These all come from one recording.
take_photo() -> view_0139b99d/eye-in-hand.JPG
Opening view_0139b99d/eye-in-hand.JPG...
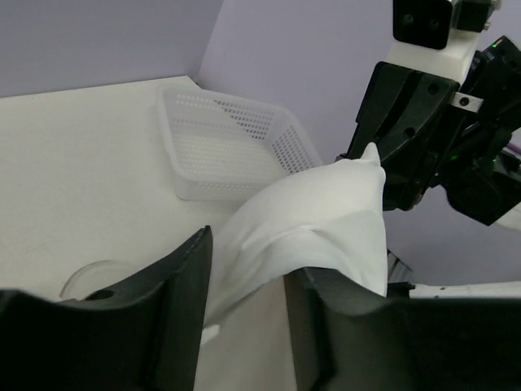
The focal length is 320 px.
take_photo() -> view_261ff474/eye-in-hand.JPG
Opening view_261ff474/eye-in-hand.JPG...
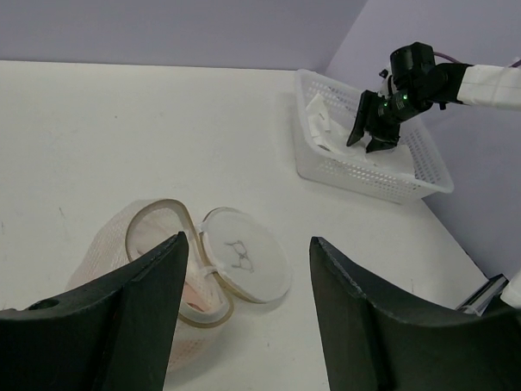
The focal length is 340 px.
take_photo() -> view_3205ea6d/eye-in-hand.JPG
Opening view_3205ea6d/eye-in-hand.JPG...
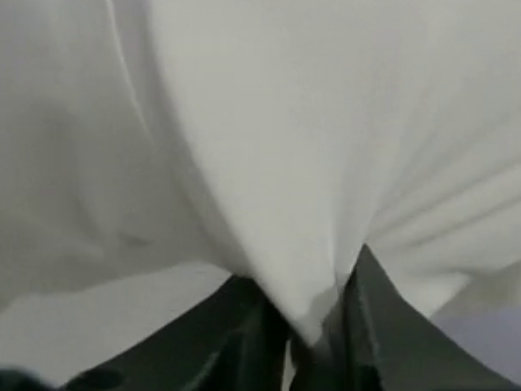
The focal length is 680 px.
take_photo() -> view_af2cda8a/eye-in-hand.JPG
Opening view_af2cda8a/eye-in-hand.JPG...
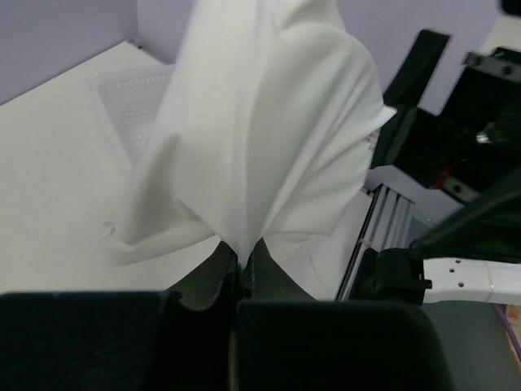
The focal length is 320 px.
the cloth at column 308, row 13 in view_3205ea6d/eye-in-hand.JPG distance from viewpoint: 12.7 cm
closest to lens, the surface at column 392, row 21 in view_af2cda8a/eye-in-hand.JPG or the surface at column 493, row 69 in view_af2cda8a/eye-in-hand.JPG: the surface at column 493, row 69 in view_af2cda8a/eye-in-hand.JPG
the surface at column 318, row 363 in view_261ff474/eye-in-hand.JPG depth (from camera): 45.8 cm
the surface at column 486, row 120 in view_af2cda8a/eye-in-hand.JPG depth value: 21.3 cm
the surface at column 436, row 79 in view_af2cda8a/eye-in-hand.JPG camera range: 54.8 cm
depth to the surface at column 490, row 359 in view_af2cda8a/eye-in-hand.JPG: 60.8 cm
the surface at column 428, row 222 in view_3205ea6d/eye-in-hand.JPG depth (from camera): 13.8 cm
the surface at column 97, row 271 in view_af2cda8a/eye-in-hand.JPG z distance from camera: 47.8 cm
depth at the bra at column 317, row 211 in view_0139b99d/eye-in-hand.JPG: 14.3 cm
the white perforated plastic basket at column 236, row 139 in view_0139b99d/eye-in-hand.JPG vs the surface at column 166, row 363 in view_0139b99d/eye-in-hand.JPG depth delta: 71.3 cm
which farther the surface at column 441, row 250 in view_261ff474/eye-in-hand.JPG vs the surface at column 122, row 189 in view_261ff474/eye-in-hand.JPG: the surface at column 441, row 250 in view_261ff474/eye-in-hand.JPG
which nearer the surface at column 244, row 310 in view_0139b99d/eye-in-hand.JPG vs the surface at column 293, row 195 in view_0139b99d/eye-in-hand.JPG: the surface at column 293, row 195 in view_0139b99d/eye-in-hand.JPG
